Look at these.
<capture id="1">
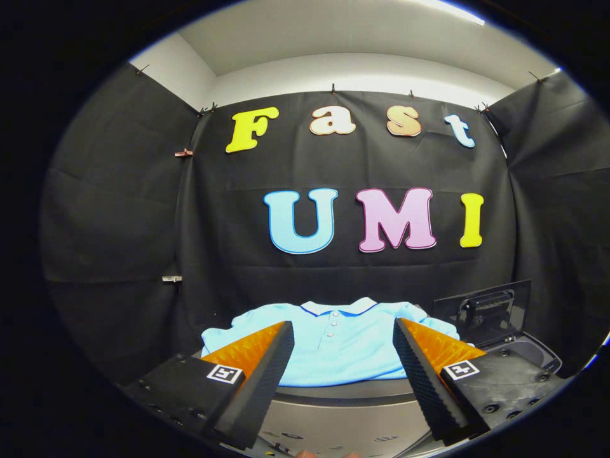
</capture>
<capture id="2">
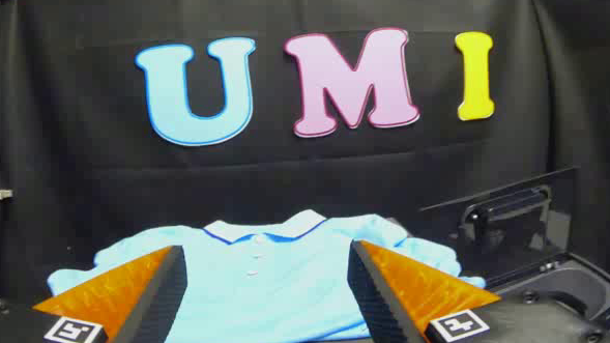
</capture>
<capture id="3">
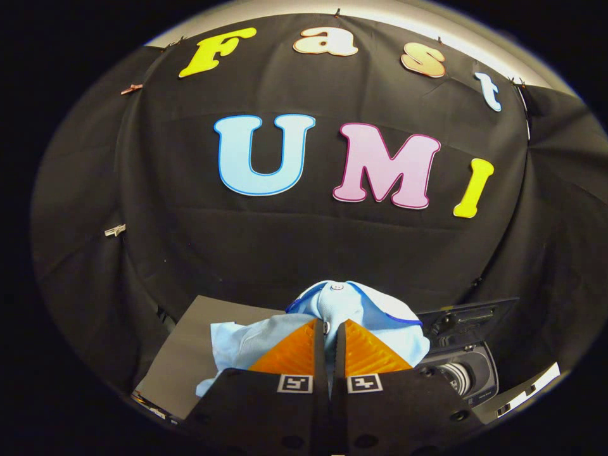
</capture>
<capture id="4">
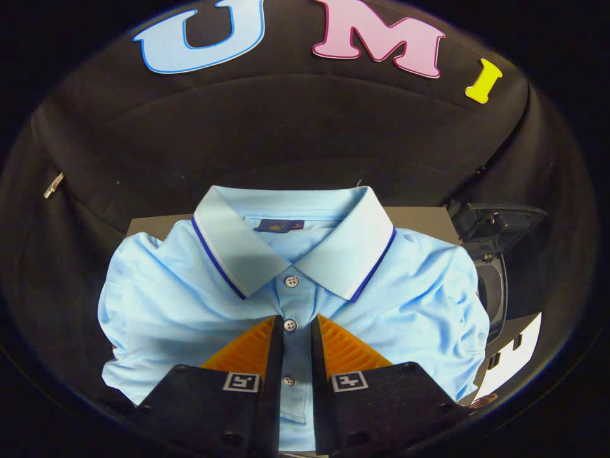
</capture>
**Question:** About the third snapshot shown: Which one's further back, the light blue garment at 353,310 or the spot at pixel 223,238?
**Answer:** It would be the spot at pixel 223,238.

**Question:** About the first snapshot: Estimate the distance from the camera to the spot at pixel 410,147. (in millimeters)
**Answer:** Looks like 901 mm.

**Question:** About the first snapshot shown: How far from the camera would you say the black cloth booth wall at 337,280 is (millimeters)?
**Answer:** It's about 902 mm away.

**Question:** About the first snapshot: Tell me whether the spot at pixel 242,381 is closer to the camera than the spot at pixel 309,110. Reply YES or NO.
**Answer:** YES

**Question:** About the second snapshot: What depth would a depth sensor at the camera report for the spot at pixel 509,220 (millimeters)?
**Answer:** Roughly 537 mm from the viewpoint.

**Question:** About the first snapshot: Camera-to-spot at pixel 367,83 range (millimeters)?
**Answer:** It's about 971 mm away.

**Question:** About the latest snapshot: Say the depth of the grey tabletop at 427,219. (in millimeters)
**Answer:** The grey tabletop at 427,219 sits about 187 mm away.

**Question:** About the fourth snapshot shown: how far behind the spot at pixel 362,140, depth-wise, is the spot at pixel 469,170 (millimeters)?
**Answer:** 145 mm.

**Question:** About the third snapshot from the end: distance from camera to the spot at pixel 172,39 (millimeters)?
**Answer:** Approximately 827 mm.

